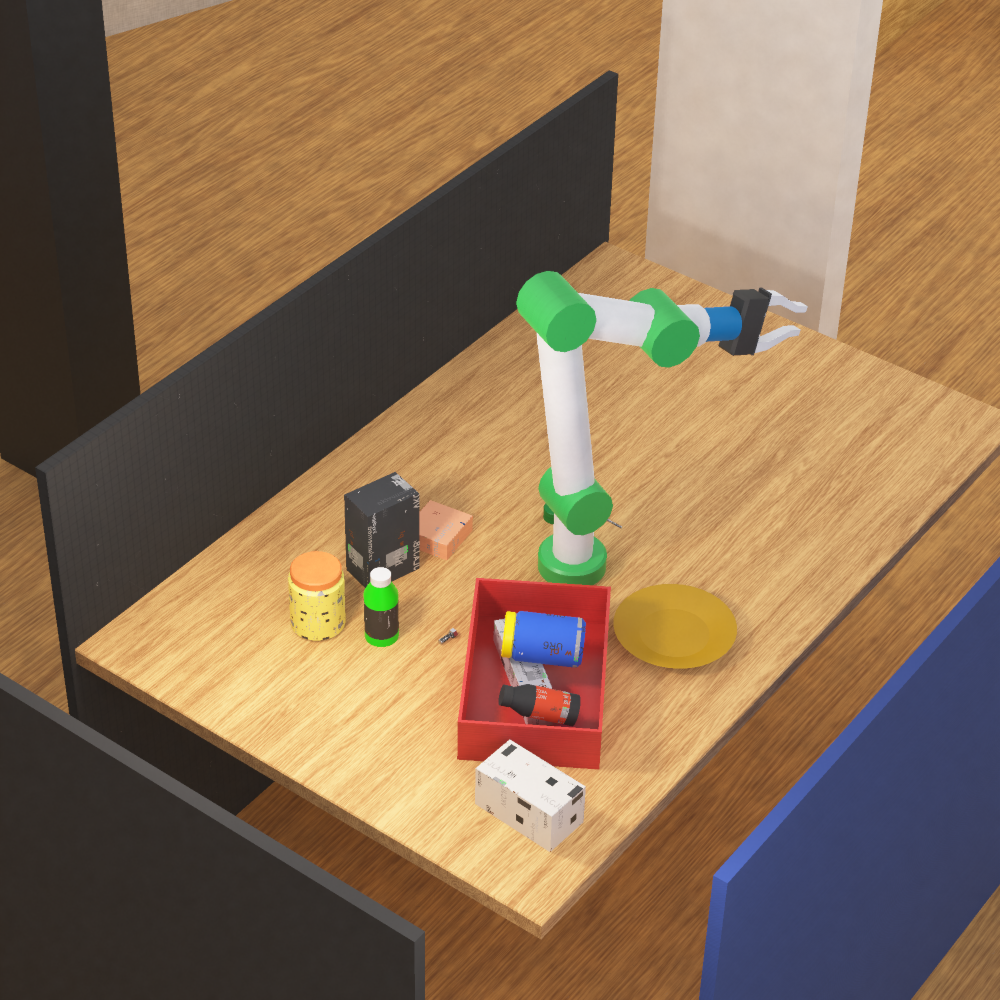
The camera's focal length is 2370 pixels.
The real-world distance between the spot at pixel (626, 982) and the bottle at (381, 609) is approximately 0.8 m.
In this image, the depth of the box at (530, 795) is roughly 3.2 m.
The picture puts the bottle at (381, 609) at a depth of 3.5 m.
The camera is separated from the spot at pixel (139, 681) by 3.4 m.
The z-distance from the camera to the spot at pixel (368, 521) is 3.5 m.
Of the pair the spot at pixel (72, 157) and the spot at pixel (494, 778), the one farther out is the spot at pixel (72, 157).
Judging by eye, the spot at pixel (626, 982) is 3.8 m from the camera.
